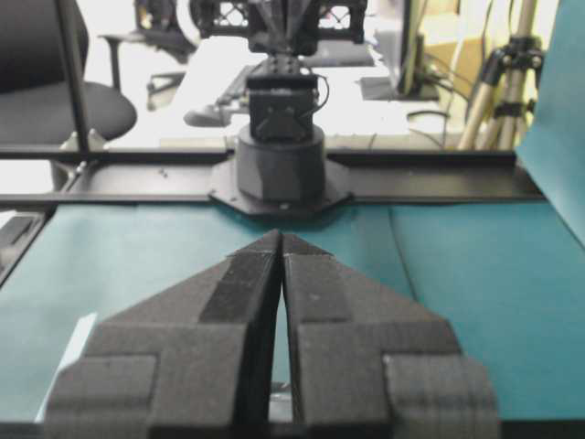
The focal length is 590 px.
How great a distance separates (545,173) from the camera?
86.7cm

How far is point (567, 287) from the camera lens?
0.672m

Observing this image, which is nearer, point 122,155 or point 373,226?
point 373,226

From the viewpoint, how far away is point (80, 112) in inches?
35.84

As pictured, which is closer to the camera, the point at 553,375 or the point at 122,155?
the point at 553,375

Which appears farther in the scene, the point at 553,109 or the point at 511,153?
the point at 511,153

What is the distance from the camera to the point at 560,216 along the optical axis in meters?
0.819

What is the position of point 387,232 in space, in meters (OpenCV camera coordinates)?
(0.128, 0.006, 0.771)

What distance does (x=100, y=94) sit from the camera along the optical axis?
6.158ft

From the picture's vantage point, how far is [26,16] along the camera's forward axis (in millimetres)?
1900

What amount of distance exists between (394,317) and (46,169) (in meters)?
0.951

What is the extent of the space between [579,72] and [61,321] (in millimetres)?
675

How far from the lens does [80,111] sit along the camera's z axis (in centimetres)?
90.9

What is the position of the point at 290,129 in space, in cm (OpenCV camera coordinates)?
(0.2, -12.6, 75.9)

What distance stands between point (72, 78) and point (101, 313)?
42.7 centimetres

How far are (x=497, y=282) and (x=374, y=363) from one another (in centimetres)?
64.3

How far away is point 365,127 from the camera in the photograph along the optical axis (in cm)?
133.7

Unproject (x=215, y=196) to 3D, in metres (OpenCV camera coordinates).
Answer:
(-0.101, -0.044, 0.814)

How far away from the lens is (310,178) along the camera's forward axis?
0.794 meters

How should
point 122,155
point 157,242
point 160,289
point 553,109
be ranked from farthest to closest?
point 122,155
point 553,109
point 157,242
point 160,289

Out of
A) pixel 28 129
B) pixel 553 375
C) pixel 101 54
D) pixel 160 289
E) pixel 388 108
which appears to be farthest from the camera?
pixel 101 54

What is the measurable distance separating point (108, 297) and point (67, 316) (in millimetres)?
48
